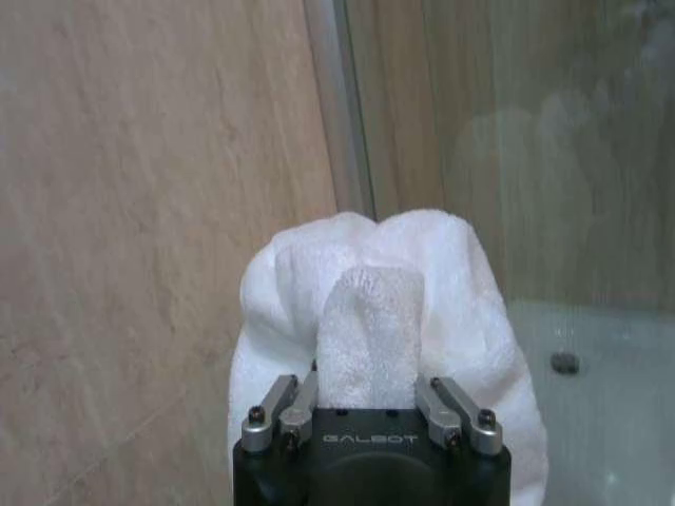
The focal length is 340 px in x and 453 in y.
When the surface at [206, 135] and the surface at [264, 102] are compared by distance to the camera, the closer is the surface at [206, 135].
The distance of the surface at [32, 362] from the surface at [206, 484] is about 17 cm.
The actual distance between the surface at [264, 102] and the surface at [206, 135] is close to 8 cm.
In the real scene, the surface at [211, 43] and the surface at [324, 91] are separated by 16 cm, point to point.
Looking through the camera, the surface at [211, 43] is about 33 cm away.
From where the picture was taken, the surface at [261, 160] is about 38 cm away.
Looking through the camera, the surface at [324, 91] is about 45 cm away.
